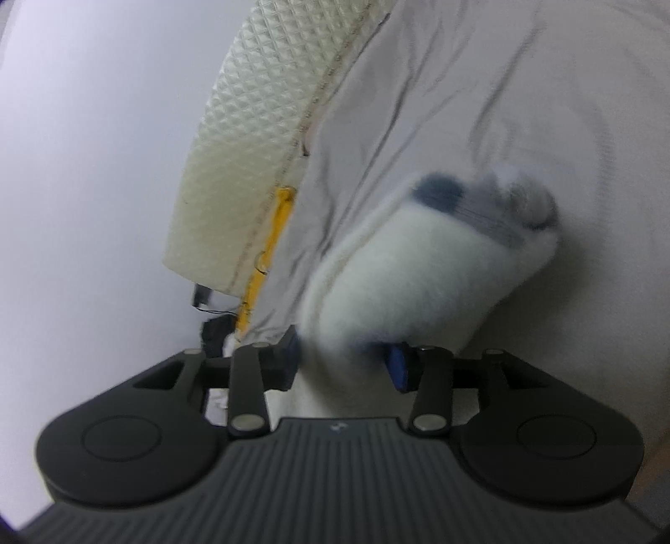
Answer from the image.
Question: how much deeper in the frame is the surface at x=284, y=315 than the surface at x=521, y=125
a: 30.5cm
b: 58.1cm
Answer: b

Question: The surface at x=199, y=95: less than 200cm from camera?
a: Yes
b: No
Answer: a

Question: The surface at x=326, y=239 — depth?
a: 44.7cm
b: 25.1cm
c: 79.5cm
Answer: c

Question: The surface at x=409, y=152 to the surface at x=596, y=151, how far?
a: 73.1cm
b: 36.8cm
Answer: b

Question: What's the straight distance from the surface at x=484, y=450 over to the surface at x=284, y=315?
a: 183.0cm
b: 84.5cm
c: 396.1cm
d: 857.6cm
Answer: b

Question: Estimate the camera's range to the surface at x=409, y=152.
a: 85.0cm
b: 52.3cm
Answer: b

Question: distance from camera to the surface at x=484, y=450?
a: 7.8cm
b: 4.5cm
Answer: b

Question: Where along the depth axis is the surface at x=596, y=151, counting from the camera?
a: 18.3cm
b: 37.5cm
Answer: a

